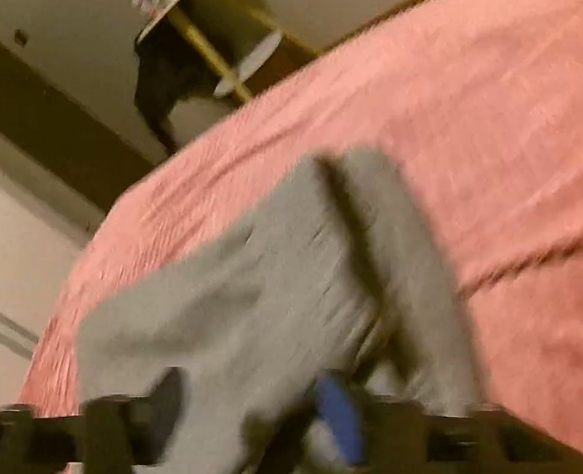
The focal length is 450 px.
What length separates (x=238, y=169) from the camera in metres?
0.506

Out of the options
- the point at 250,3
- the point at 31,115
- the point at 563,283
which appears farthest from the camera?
the point at 31,115

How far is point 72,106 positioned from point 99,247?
7.045 feet

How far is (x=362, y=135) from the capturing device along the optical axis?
0.363 metres

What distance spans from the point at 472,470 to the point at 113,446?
0.063 m

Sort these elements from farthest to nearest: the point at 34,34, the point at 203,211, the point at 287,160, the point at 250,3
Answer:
the point at 34,34 → the point at 250,3 → the point at 203,211 → the point at 287,160

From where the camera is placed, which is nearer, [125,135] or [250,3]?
[250,3]

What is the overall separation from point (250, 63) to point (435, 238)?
1.714m

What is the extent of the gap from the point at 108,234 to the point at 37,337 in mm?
906

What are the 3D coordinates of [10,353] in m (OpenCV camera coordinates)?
(-0.969, 0.391, 1.301)

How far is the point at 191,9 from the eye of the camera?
5.760 feet

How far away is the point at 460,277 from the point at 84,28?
2.443 m

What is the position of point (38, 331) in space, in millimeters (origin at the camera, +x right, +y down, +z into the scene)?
(-900, 326, 1403)

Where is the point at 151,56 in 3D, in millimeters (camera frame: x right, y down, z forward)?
(-618, -838, 1878)

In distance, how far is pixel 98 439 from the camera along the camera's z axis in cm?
7.1

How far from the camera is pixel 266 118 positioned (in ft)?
1.760

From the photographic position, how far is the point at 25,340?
4.455 feet

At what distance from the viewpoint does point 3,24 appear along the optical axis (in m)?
2.052

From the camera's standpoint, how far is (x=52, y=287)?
4.896ft

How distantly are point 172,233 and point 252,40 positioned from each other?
160.1 cm

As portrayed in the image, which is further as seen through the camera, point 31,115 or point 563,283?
point 31,115

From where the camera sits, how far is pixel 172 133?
1.999 m

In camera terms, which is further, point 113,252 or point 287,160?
point 113,252
